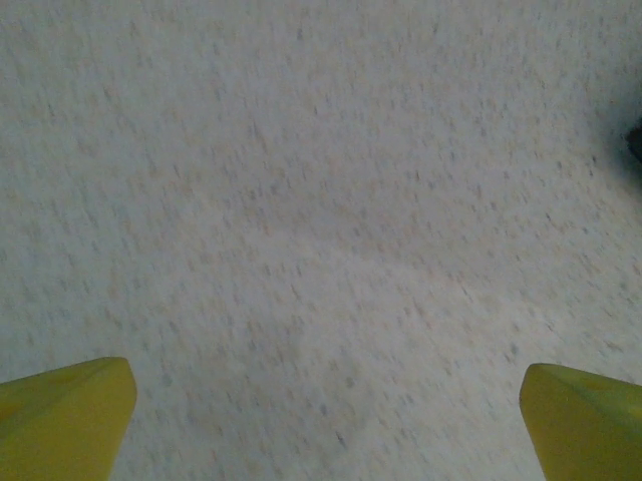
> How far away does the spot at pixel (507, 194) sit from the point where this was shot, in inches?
~9.5 in
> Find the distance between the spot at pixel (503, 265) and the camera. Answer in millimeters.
~229 mm
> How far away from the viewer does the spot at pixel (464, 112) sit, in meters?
~0.253 m
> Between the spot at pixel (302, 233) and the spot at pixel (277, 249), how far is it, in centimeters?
~1.6 cm
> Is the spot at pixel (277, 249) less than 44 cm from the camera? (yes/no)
Yes
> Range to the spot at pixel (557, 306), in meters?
~0.227 m
